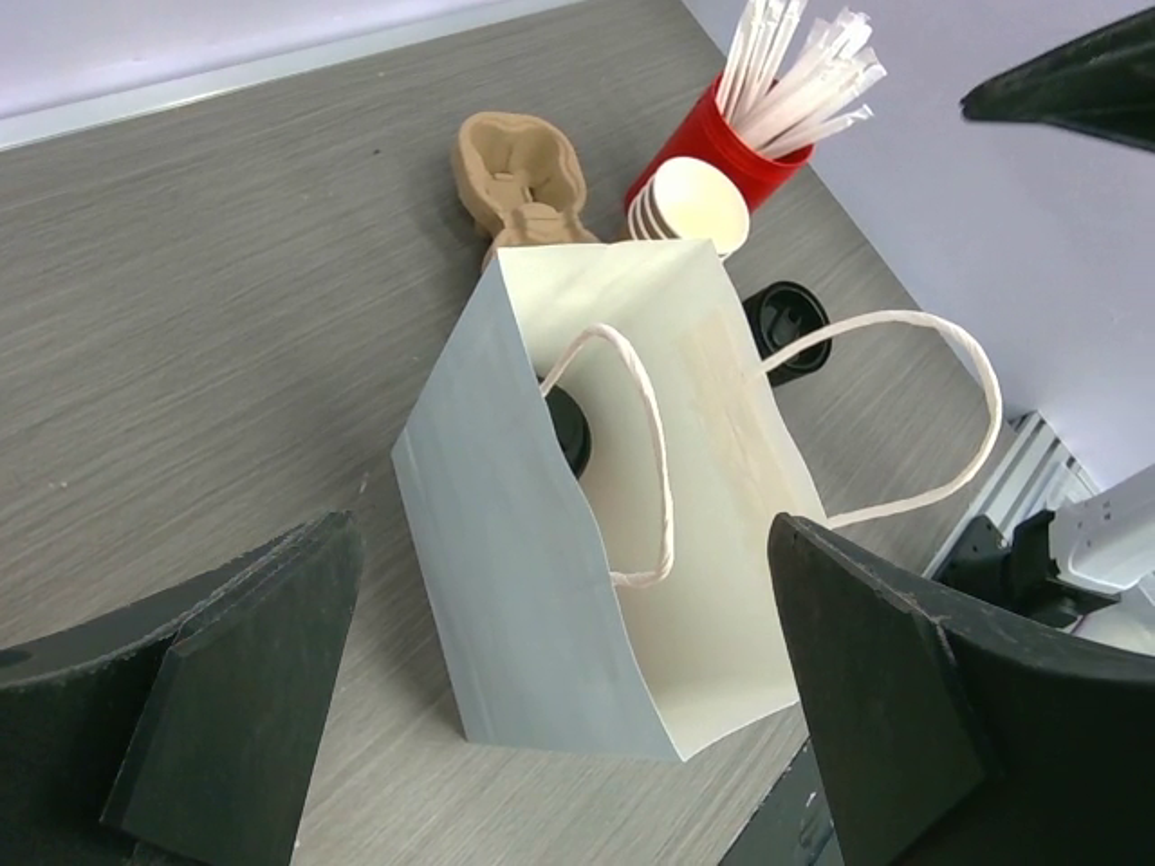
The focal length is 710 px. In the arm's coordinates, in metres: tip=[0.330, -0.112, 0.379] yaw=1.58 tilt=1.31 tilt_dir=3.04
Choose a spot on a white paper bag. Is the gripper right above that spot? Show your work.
White paper bag: at (567, 659)
Where the gripper would land: (351, 674)
Gap right in the picture ≈ 0.068 m
Gap up in the picture ≈ -0.010 m (measured in the arm's xy plane; from this camera angle, the point appears above the landing spot)
Picture right, in the arm's axes = (cos(yaw), sin(yaw)) = (cos(1.58), sin(1.58)) = (-0.009, 1.000)
Picture up, in the arm's axes = (-sin(yaw), cos(yaw)) = (-1.000, -0.009)
Move = gap right * picture right + gap up * picture up = 0.068 * (-0.009, 1.000) + (-0.010) * (-1.000, -0.009) = (0.009, 0.068) m
New position = tip + move = (0.330, -0.112) + (0.009, 0.068) = (0.339, -0.044) m
Length of the move = sqrt(0.009^2 + 0.068^2) = 0.069 m
Lined up (within 0.02 m)? 0.069 >= 0.02, so no
